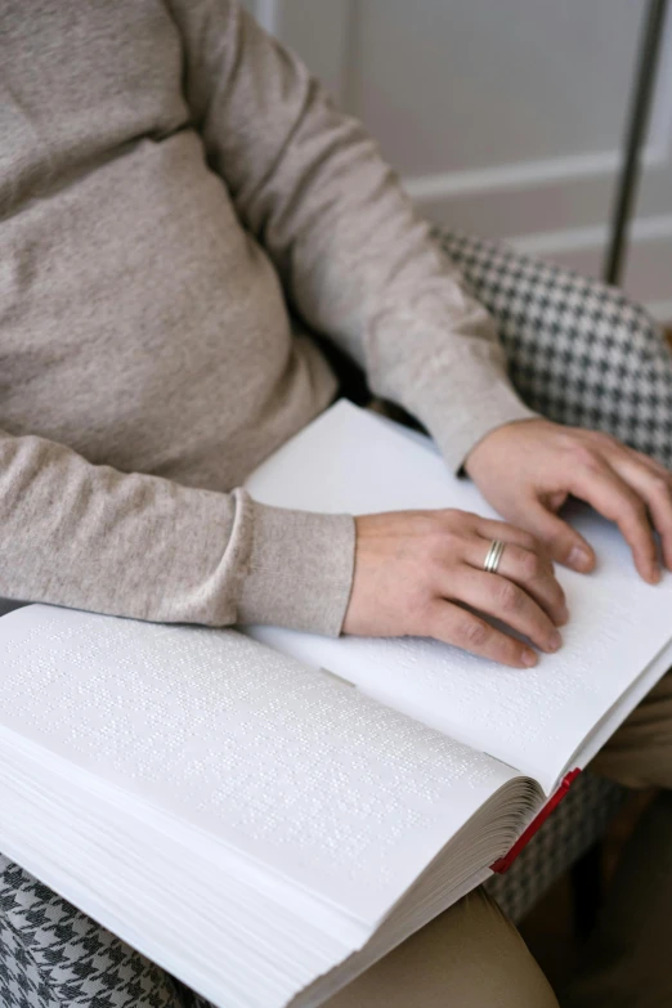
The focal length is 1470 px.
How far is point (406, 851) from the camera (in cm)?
84.7
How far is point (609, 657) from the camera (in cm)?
104.1
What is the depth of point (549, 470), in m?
1.161
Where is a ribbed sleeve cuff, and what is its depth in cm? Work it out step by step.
Position in the image: (298, 569)
Opposite edges: (292, 628), (304, 511)
Apparent size = √((304 - 292)² + (628 - 511)²) = 118 px
True size ≈ 8.5 cm
Depth = focal length × true size / apparent size = 1470 × 8.5 / 118 = 105.9 cm
